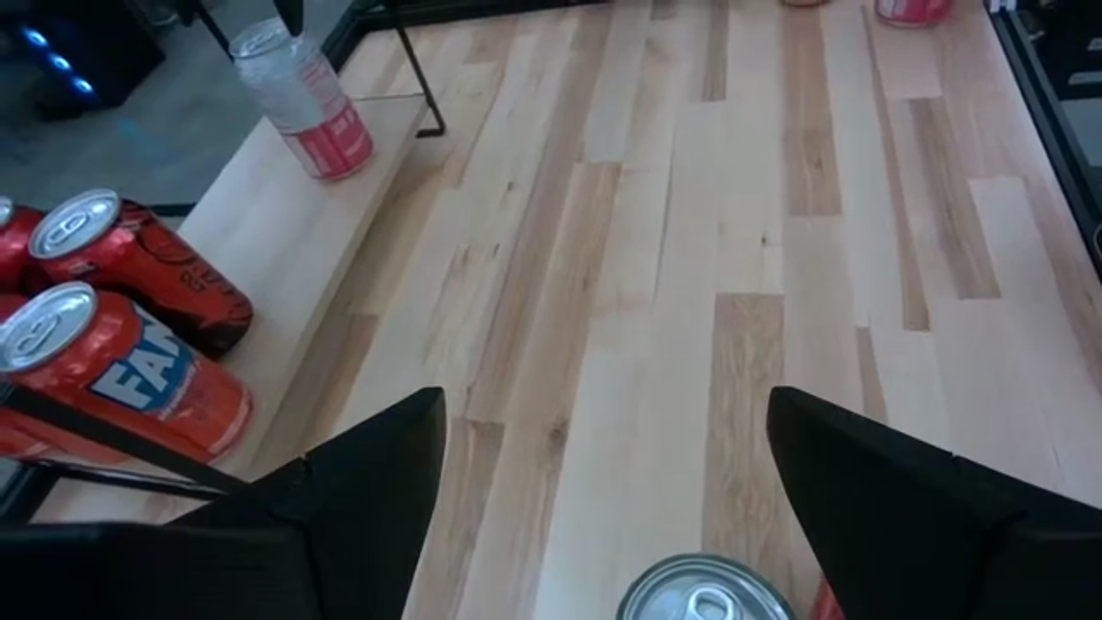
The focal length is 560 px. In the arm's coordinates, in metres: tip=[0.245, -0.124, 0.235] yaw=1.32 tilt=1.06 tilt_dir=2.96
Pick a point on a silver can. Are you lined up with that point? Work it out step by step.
Silver can: pixel (698, 586)
Going straight down, the gripper lands at: (627, 582)
Gap right in the picture ≈ 0.024 m
Gap up in the picture ≈ -0.004 m
Picture right, in the arm's axes = (cos(yaw), sin(yaw)) = (cos(1.32), sin(1.32)) = (0.248, 0.969)
Picture up, in the arm's axes = (-sin(yaw), cos(yaw)) = (-0.969, 0.248)
Move = gap right × picture right + gap up × picture up = 0.024 × (0.248, 0.969) + (-0.004) × (-0.969, 0.248) = (0.010, 0.022) m
Goal = tip + move = (0.245, -0.124) + (0.010, 0.022) = (0.255, -0.102) m
Length of the move = √(0.010² + 0.022²) = 0.024 m
Lined up (within 0.02 m)? 0.024 ≥ 0.02, so no
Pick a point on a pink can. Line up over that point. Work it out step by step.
Pink can: pixel (284, 69)
Going straight down, the gripper lands at: (627, 582)
Gap right in the picture ≈ -0.227 m
Gap up in the picture ≈ 0.355 m
Picture right, in the arm's axes = (cos(yaw), sin(yaw)) = (cos(1.32), sin(1.32)) = (0.248, 0.969)
Picture up, in the arm's axes = (-sin(yaw), cos(yaw)) = (-0.969, 0.248)
Move = gap right × picture right + gap up × picture up = -0.227 × (0.248, 0.969) + 0.355 × (-0.969, 0.248) = (-0.400, -0.132) m
Goal = tip + move = (0.245, -0.124) + (-0.400, -0.132) = (-0.155, -0.256) m
Length of the move = √((-0.400)² + (-0.132)²) = 0.421 m
Already lined up (within 0.02 m)? 0.421 ≥ 0.02, so no
